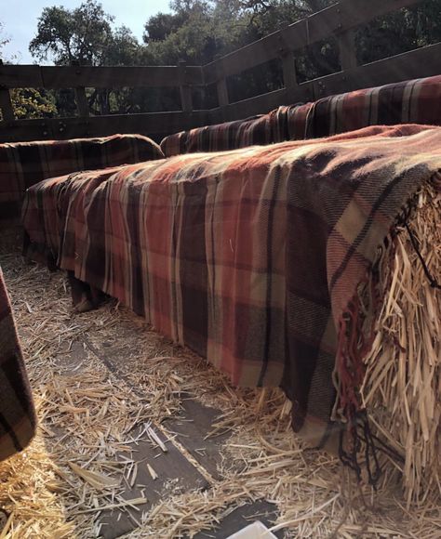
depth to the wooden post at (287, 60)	14.7 ft.
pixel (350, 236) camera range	8.3 ft.
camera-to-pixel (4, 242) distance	15.4 ft.
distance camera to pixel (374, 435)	8.5 ft.
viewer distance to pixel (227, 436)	9.2 ft.
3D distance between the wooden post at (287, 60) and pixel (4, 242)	6.6 ft.
